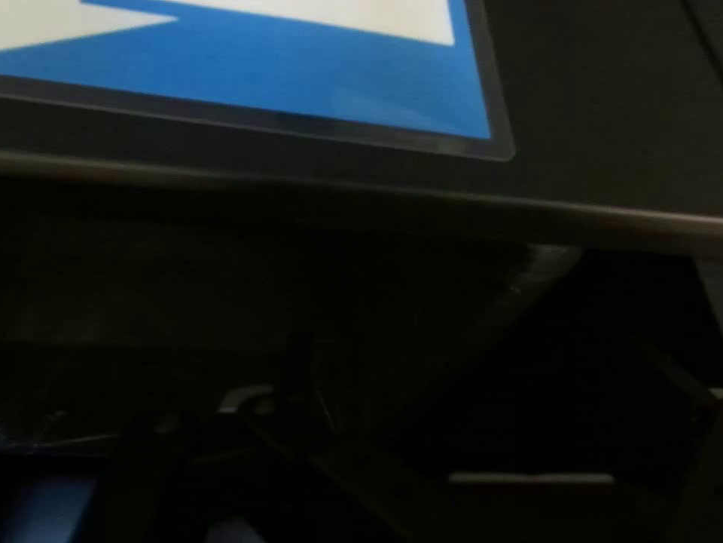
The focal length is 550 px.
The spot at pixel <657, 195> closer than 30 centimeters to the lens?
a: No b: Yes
b
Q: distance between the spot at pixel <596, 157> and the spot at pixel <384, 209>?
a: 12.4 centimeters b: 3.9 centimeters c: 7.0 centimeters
c
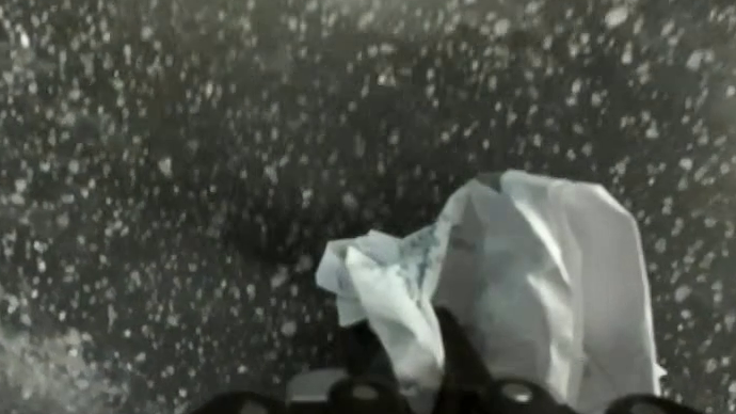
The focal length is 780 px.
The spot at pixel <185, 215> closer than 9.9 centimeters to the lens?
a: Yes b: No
b
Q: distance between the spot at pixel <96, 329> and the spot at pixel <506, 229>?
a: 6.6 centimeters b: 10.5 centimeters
b
